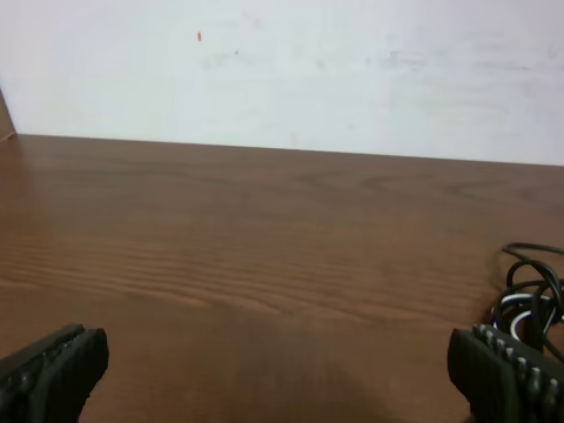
Operator: the depth at the point at (x=109, y=142)?
Robot: It's 63.4 centimeters away.
Operator: the depth at the point at (x=418, y=206)?
Robot: It's 47.1 centimeters away.
Operator: the depth at the point at (x=361, y=241)?
Robot: It's 40.8 centimeters away.
Operator: the depth at the point at (x=337, y=388)?
Robot: It's 26.3 centimeters away.
